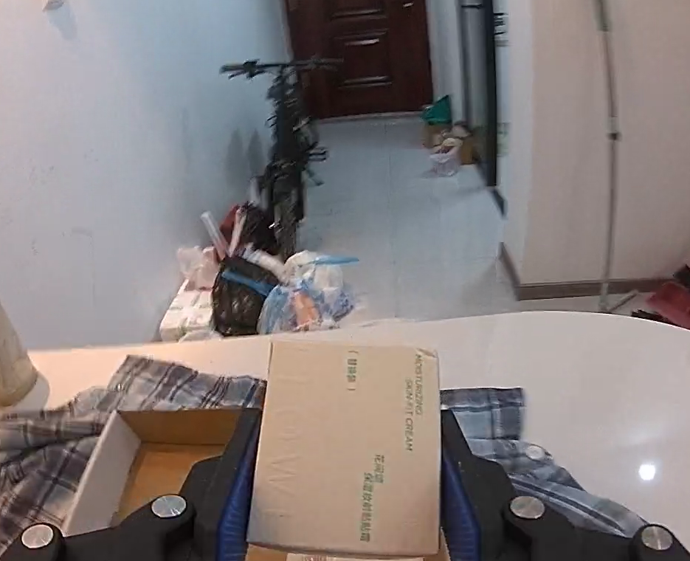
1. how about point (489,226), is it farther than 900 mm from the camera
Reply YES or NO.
YES
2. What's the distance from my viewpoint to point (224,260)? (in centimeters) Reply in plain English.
Point (224,260) sits 147.7 cm from the camera.
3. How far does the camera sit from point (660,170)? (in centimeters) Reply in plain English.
The camera is separated from point (660,170) by 120.1 cm.
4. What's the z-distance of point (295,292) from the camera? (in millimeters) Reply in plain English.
The estimated depth of point (295,292) from the camera is 1435 mm.
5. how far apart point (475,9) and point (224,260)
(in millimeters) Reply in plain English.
The 3D distance between point (475,9) and point (224,260) comes to 1856 mm.
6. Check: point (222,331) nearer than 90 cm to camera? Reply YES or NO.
NO
